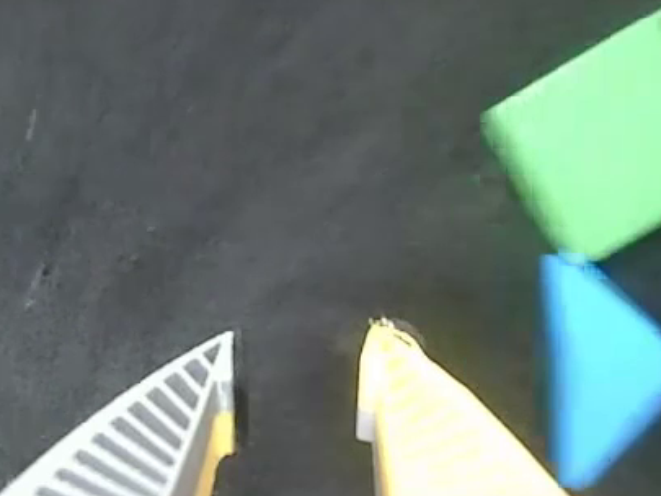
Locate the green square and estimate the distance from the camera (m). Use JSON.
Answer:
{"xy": [622, 155], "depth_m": 0.149}

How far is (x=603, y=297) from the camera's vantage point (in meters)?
0.155

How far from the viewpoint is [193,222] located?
158mm

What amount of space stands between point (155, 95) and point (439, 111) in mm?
60

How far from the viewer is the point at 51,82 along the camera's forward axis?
6.09 inches

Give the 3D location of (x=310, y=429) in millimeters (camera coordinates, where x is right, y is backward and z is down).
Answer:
(-4, -163, 40)

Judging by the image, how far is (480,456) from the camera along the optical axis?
0.097 m

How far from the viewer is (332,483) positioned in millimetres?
165

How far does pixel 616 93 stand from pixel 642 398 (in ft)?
0.205

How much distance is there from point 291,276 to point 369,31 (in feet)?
0.177

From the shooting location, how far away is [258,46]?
0.509 feet

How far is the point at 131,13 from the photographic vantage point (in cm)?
15.4

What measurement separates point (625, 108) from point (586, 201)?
1.9 centimetres

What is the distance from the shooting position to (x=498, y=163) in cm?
15.9

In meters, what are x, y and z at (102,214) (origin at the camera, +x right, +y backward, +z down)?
(-0.049, -0.158, -0.007)

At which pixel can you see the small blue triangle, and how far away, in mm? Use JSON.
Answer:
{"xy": [607, 369], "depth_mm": 155}
